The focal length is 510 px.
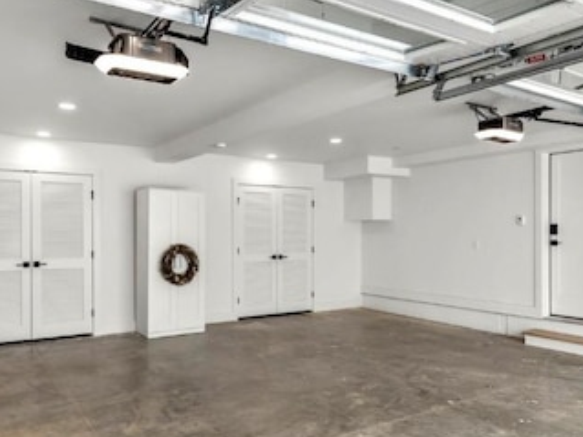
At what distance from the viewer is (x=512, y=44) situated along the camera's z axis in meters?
2.85

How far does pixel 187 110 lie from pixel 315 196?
389 cm

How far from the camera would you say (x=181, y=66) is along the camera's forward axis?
8.69ft

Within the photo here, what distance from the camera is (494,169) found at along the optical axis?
22.3 ft

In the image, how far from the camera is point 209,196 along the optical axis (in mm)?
7334

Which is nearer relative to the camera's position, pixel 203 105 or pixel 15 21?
pixel 15 21

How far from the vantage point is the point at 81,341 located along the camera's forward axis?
6115mm

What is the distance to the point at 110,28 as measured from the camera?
8.71 feet

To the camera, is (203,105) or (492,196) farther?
(492,196)

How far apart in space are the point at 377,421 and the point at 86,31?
10.3 ft

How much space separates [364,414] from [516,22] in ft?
8.94

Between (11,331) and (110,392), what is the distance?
2.48 meters

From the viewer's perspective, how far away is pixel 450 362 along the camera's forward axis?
518cm

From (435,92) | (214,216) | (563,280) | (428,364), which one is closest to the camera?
(435,92)

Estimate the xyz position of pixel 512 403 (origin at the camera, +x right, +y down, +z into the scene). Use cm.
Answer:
(173, 146, 395)

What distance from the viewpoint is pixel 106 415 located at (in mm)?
3638

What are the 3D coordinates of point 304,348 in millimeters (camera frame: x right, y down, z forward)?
(145, 1509, 5812)

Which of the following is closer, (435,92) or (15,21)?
(15,21)

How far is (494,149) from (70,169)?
17.5ft

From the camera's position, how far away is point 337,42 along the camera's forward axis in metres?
2.80

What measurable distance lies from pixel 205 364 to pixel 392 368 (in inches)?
73.3

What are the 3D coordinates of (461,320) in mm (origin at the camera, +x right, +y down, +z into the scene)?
(2401, 1460, 7152)

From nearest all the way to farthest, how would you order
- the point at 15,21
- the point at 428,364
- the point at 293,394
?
the point at 15,21 < the point at 293,394 < the point at 428,364
